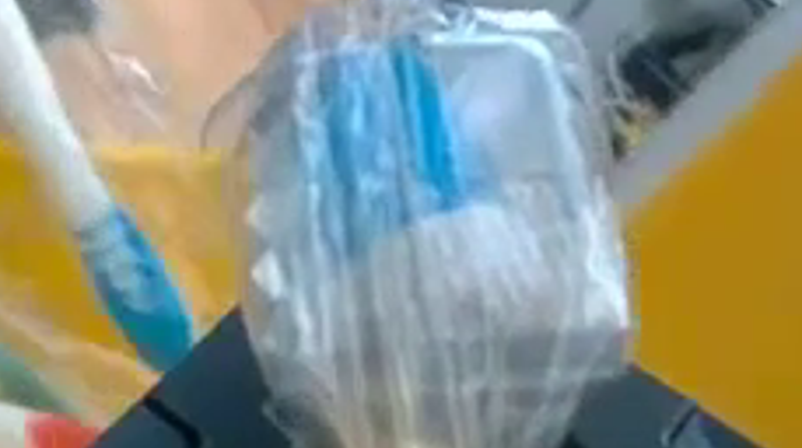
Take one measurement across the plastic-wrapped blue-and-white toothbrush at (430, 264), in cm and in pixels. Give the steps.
Actual size ≈ 2.4 cm
Endpoints: (251, 262), (625, 268)
Apparent size = √((625 - 251)² + (268 - 262)²) = 374 px
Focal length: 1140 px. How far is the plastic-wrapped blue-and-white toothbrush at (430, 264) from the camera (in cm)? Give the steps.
Distance = focal length × actual size / apparent size = 1140 × 2.4 / 374 = 7.3 cm
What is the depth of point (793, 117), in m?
0.191
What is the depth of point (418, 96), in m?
0.077
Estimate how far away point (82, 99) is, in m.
0.216
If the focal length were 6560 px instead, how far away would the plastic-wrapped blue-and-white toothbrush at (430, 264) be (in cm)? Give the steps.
Distance = focal length × actual size / apparent size = 6560 × 2.4 / 374 = 42.1 cm
